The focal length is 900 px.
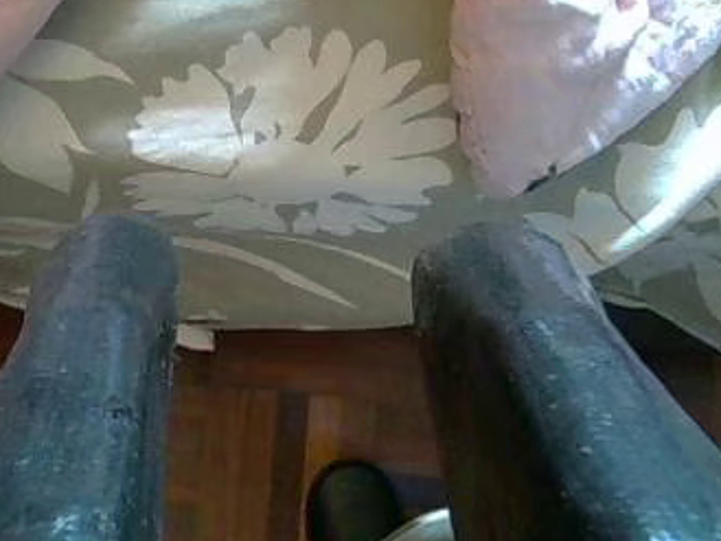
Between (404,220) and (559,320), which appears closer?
(559,320)

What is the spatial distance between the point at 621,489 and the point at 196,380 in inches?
23.14

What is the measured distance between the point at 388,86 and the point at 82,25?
8.4 cm

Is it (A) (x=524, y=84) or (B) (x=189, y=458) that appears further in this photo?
(B) (x=189, y=458)

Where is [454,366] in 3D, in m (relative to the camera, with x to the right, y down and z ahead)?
(0.009, 0.009, 0.089)

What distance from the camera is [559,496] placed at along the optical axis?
6.5 centimetres

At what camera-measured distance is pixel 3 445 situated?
0.192 ft

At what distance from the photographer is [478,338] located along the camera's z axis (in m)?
0.081

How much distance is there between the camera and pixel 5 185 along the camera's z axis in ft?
0.837

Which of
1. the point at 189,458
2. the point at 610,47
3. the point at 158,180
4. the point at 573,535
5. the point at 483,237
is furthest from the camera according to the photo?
the point at 189,458

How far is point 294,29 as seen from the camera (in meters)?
0.229

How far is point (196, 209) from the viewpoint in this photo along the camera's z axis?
0.268m

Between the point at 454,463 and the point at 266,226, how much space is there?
0.640 ft

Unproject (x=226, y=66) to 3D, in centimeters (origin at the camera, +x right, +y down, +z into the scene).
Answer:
(-3.6, -5.5, 23.2)

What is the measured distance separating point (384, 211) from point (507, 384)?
0.640 feet

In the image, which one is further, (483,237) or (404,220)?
(404,220)

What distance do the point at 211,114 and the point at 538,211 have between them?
0.100 m

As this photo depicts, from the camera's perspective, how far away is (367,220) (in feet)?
0.900

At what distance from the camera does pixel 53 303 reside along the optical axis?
72 millimetres

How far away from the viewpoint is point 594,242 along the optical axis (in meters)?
0.273

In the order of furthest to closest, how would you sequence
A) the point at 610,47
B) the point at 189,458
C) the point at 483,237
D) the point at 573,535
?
the point at 189,458, the point at 610,47, the point at 483,237, the point at 573,535

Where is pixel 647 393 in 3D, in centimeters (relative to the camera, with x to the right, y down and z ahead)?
(2.1, 0.9, 6.9)
